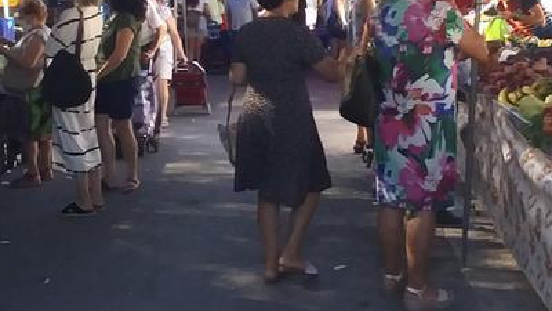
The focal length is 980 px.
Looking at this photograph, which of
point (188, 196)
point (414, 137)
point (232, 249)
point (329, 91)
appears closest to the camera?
point (414, 137)

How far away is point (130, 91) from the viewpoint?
26.2 feet

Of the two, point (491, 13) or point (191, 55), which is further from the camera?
point (191, 55)

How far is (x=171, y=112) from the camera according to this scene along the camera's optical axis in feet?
45.0

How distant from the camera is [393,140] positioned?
5.31 metres

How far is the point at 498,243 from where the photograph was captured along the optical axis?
6.97 meters

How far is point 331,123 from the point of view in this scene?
1273 cm

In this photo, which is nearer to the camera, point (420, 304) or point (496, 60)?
point (420, 304)

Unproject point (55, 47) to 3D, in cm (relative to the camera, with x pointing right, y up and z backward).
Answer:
(-161, 79, -719)

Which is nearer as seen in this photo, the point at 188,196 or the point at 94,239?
the point at 94,239

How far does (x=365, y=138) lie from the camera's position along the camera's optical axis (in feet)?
33.0

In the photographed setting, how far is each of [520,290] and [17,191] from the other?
466cm

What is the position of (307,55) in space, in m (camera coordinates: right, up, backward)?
(0.17, 0.55, -5.44)

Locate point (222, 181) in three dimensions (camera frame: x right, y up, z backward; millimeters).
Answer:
(-479, -234, -8922)

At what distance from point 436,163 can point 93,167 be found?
3154 millimetres

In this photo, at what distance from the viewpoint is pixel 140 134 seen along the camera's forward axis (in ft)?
33.9

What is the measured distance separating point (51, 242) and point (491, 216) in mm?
3103

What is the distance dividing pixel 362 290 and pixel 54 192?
366 cm

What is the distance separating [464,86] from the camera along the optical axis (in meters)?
8.67

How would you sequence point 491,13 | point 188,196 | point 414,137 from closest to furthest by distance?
point 414,137 < point 188,196 < point 491,13

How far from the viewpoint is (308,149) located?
5641mm

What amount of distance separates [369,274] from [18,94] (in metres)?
4.05

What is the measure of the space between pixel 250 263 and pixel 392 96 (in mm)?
1702
